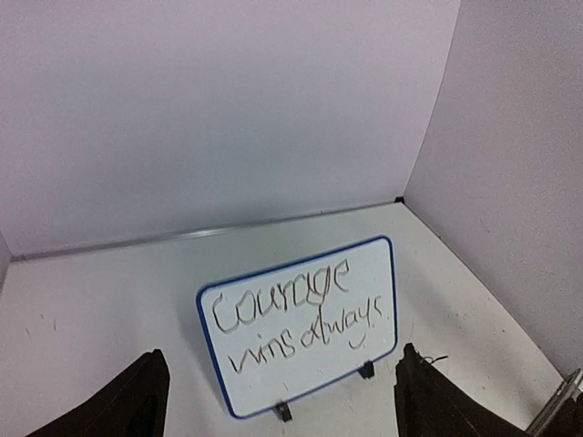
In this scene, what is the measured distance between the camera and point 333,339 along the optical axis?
42.6cm

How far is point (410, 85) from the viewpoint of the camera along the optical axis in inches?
28.59

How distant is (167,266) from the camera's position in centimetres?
61.7

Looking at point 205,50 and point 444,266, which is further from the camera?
point 444,266

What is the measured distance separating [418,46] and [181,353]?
85.7 centimetres

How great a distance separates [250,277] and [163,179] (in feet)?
1.240

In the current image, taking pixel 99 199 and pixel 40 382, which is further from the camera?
pixel 99 199

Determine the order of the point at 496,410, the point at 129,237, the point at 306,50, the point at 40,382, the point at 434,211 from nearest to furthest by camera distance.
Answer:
1. the point at 40,382
2. the point at 496,410
3. the point at 306,50
4. the point at 129,237
5. the point at 434,211

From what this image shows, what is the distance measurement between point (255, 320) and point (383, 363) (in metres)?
0.273

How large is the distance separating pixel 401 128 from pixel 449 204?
25.7 centimetres

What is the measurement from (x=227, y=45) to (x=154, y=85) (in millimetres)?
157

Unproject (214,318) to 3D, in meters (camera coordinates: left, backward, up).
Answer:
(0.083, -0.353, -0.127)

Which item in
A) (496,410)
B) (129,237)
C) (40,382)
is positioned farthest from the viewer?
(129,237)

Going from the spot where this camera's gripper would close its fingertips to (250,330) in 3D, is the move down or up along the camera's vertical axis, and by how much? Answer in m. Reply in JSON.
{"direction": "down", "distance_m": 0.098}

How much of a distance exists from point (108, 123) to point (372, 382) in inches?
26.58

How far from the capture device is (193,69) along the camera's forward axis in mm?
528

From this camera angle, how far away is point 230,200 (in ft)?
2.416

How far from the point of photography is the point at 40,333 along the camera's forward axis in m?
0.424

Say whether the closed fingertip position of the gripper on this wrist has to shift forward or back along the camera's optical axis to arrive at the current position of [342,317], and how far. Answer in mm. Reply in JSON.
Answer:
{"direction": "forward", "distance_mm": 336}

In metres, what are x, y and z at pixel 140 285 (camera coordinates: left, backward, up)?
(0.286, -0.566, -0.146)

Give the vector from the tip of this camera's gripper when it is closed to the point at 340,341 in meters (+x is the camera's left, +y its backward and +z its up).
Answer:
(-0.084, -0.337, -0.141)

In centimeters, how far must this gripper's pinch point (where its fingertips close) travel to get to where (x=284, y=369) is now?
34.3

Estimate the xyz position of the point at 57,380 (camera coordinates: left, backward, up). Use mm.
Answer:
(374, -367, -277)

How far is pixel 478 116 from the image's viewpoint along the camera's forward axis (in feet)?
2.169

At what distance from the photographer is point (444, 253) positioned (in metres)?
0.756

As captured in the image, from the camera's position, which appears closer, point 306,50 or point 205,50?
point 205,50

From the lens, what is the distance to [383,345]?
466 mm
